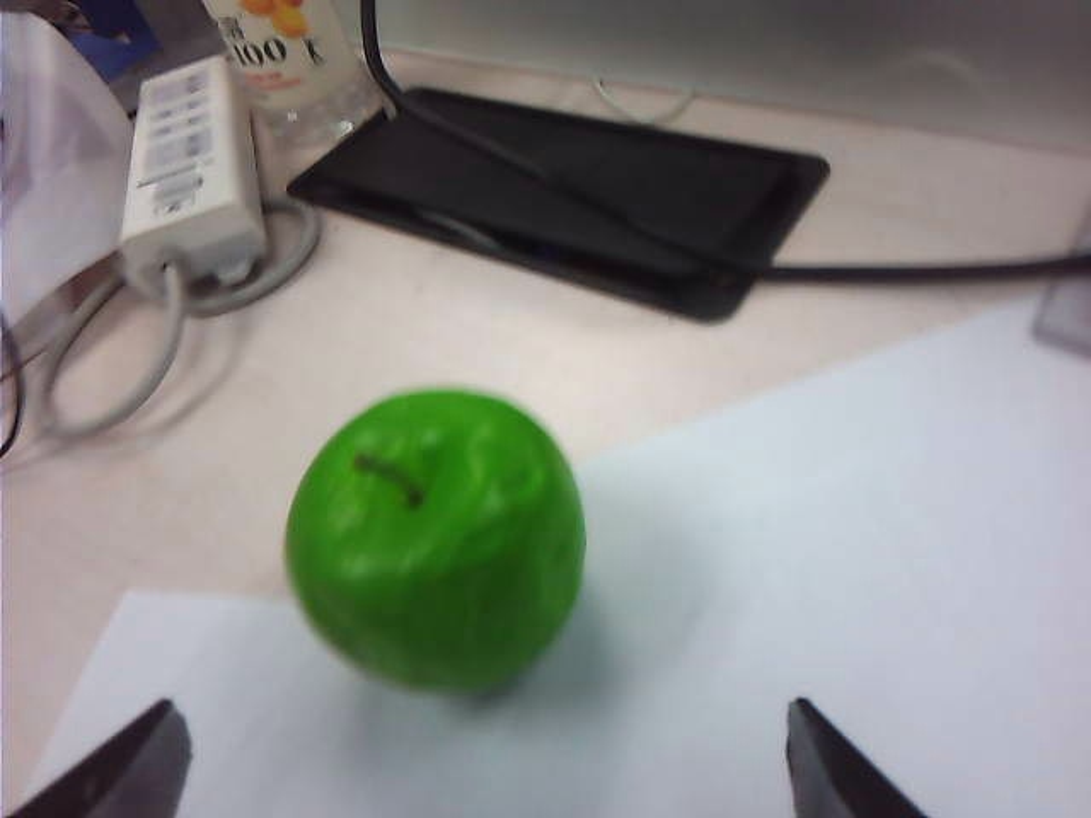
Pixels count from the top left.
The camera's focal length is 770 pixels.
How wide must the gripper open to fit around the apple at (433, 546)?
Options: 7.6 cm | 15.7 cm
7.6 cm
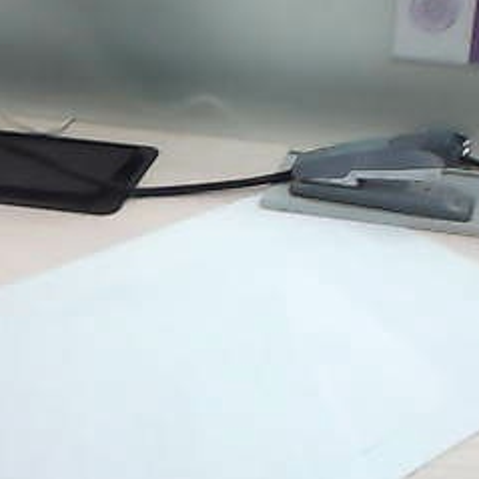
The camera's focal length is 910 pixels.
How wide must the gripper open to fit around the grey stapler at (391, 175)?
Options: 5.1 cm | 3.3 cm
5.1 cm
